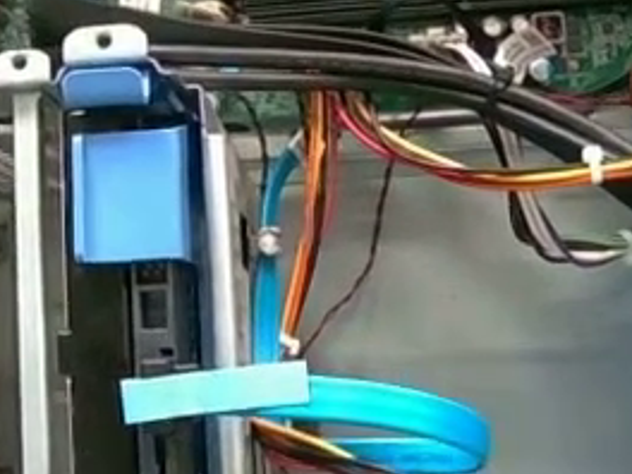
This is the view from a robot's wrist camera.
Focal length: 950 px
<question>At what distance from the camera does the point at (x=585, y=221) appear in cm? Roughly is fine. Say it as you would aloud.</question>
<answer>thirty-four centimetres</answer>
<question>Tell me how far into the scene the point at (x=556, y=123) sits, measured from the camera. Give it in cm. Roughly is fine. Say it as you would aloud.</question>
<answer>twenty-six centimetres</answer>
<question>Depth reading at the point at (x=616, y=422) in cm? Roughly is fine. Say it as you would aloud.</question>
<answer>thirty-four centimetres</answer>
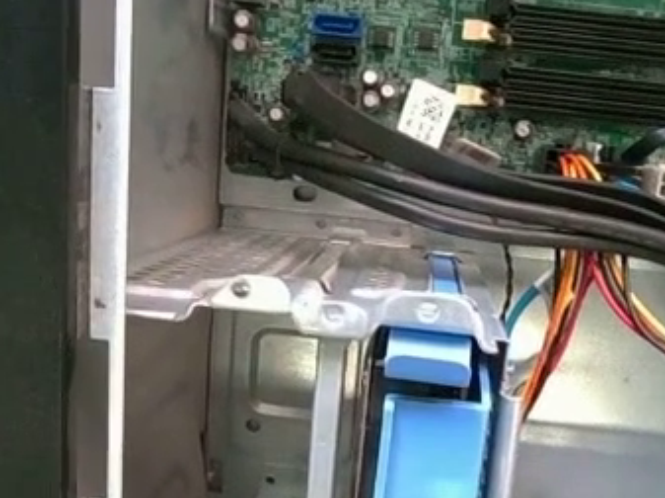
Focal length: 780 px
<question>At what distance from the camera does the point at (x=304, y=38) appear in cm? Roughly is fine. Say it as you would aloud.</question>
<answer>twenty-eight centimetres</answer>
<question>Tell me how far into the scene the point at (x=589, y=218) sits, measured from the camera. Give it in cm. Roughly is fine. Say it as you would aloud.</question>
<answer>twenty-one centimetres</answer>
<question>Depth reading at the point at (x=304, y=129) in cm? Roughly is fine. Say it as you would aloud.</question>
<answer>twenty-eight centimetres</answer>
